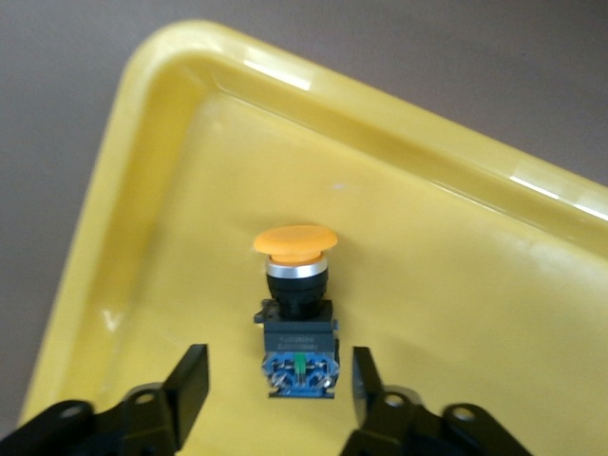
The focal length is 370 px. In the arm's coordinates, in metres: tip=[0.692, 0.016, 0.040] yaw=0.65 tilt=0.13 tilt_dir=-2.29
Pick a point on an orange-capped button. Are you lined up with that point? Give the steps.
Orange-capped button: at (296, 313)
Where the gripper would land: (286, 351)
Error right in the image ≈ 0.005 m
Error up in the image ≈ 0.018 m
Image right, in the arm's axes = (cos(yaw), sin(yaw)) = (cos(0.65), sin(0.65)) = (0.796, 0.605)
Image up, in the arm's axes = (-sin(yaw), cos(yaw)) = (-0.605, 0.796)
Move = error right * image right + error up * image up = 0.005 * (0.796, 0.605) + 0.018 * (-0.605, 0.796) = (-0.007, 0.017) m
New position = tip + move = (0.692, 0.016) + (-0.007, 0.017) = (0.685, 0.033) m
Length of the move = sqrt((-0.007)^2 + 0.017^2) = 0.018 m
Lined up (within 0.02 m)? 0.018 < 0.02, so yes
